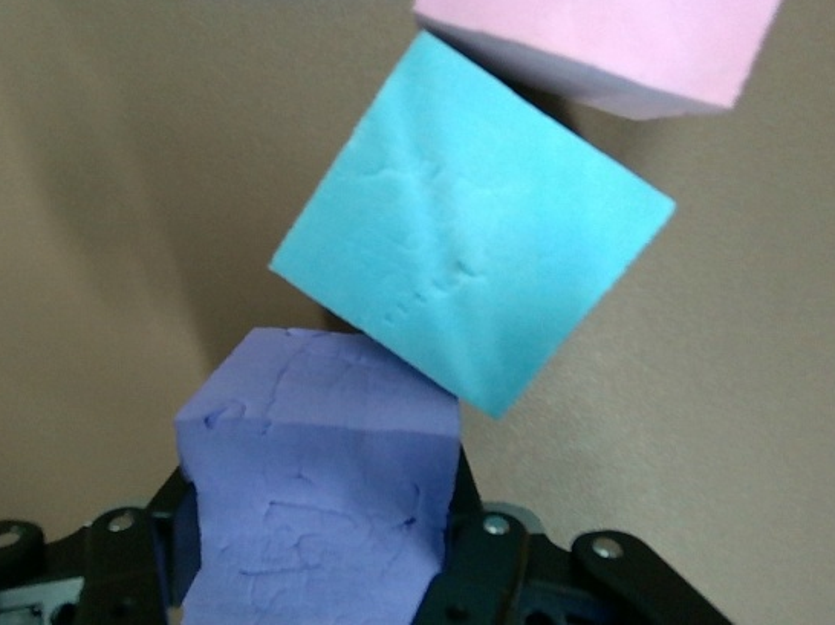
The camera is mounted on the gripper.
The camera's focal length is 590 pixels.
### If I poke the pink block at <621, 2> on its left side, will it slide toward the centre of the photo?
No

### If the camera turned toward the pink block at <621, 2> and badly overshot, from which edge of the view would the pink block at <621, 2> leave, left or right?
Left

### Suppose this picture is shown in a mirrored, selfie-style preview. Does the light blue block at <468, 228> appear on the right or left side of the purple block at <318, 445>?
Left

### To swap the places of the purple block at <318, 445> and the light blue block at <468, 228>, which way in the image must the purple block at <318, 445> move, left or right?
Right

